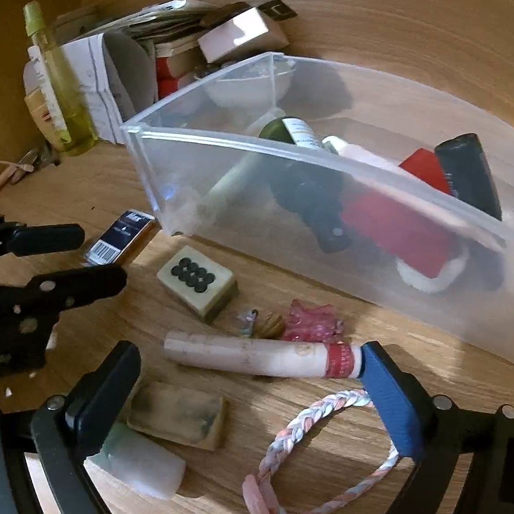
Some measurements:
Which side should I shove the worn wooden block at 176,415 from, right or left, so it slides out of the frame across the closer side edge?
right

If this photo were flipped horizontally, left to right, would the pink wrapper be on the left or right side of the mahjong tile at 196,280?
left

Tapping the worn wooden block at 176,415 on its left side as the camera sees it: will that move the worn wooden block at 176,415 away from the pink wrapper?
no

